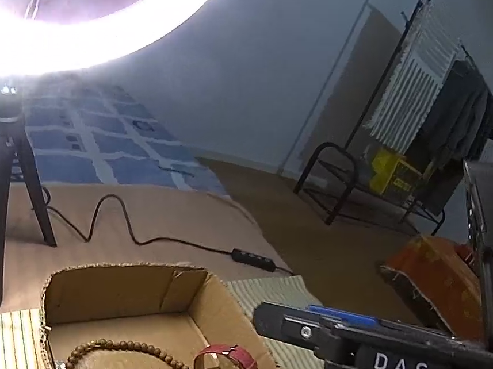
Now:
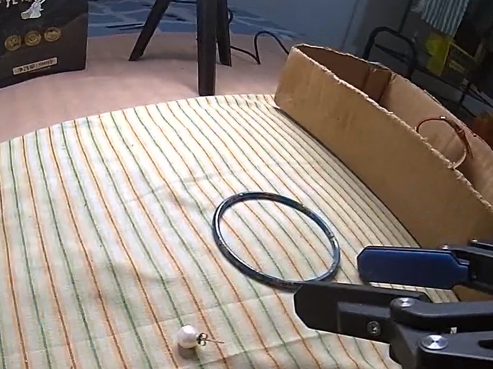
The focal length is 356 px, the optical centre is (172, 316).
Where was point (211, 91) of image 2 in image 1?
out of view
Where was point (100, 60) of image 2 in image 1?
out of view
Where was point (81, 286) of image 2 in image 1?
out of view
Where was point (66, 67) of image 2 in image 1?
out of view
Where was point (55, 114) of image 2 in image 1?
out of view
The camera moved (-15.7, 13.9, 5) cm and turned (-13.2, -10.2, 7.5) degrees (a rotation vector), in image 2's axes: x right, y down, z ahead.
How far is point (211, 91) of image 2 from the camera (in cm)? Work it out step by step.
Same point in image 1: out of view, so can't triangulate
Depth ≈ 28.2 cm
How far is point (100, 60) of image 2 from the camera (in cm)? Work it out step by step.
Same point in image 1: out of view, so can't triangulate
Depth ≈ 31.9 cm
